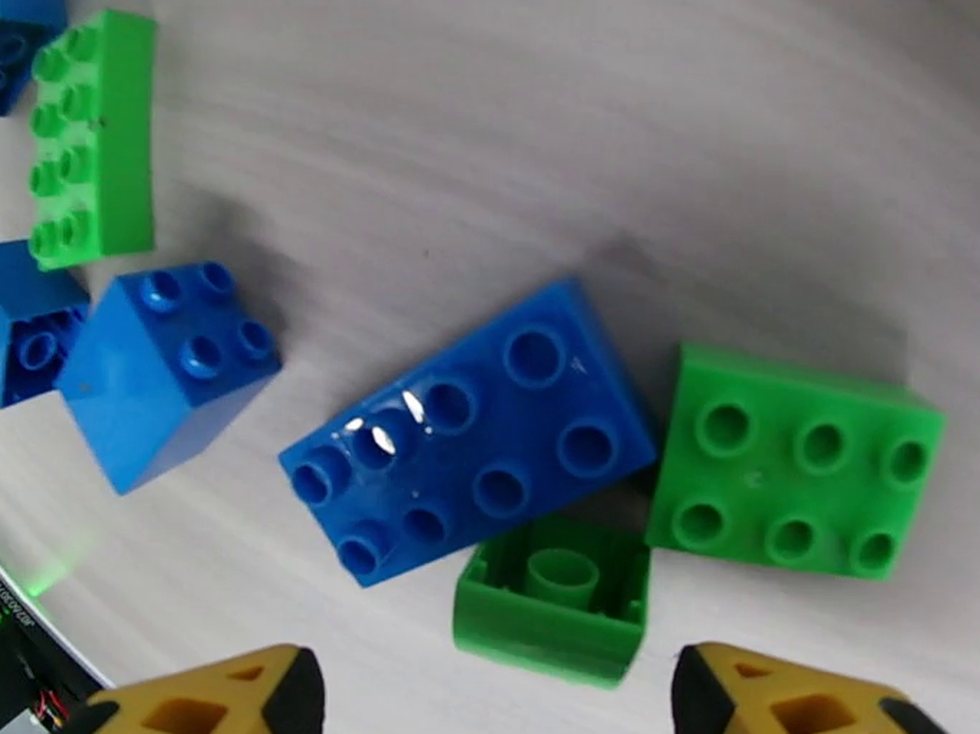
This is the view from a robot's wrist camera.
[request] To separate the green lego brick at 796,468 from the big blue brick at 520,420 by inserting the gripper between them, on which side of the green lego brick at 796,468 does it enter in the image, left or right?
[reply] left
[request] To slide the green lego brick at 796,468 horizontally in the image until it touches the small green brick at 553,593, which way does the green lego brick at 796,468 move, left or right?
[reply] left
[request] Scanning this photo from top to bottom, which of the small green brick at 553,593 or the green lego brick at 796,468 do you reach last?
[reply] the small green brick
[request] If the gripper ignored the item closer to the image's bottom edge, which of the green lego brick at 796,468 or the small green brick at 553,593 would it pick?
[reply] the green lego brick
